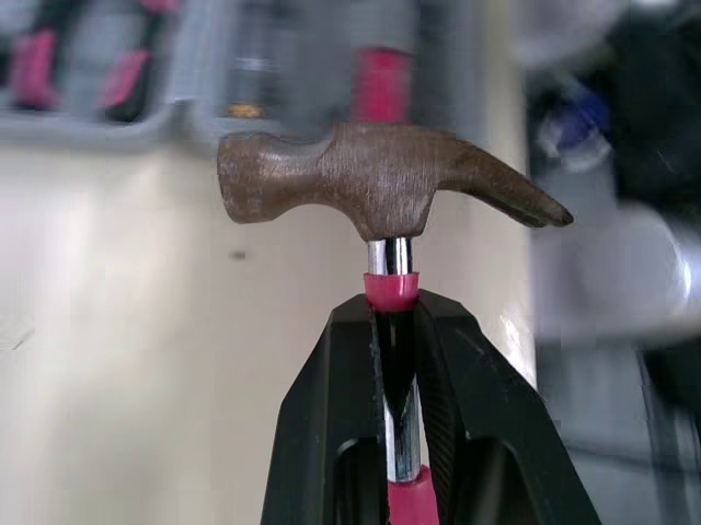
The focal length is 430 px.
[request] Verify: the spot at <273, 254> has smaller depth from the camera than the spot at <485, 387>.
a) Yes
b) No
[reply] b
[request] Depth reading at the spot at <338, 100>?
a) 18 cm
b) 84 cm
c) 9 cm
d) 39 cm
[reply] a
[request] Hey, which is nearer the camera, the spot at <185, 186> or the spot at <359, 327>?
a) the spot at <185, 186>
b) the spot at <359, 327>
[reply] b
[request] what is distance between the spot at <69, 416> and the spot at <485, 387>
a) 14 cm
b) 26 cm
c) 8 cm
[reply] a
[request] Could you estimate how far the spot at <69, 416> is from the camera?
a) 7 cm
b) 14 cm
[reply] b
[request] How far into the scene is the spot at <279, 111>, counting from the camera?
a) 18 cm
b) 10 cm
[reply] a
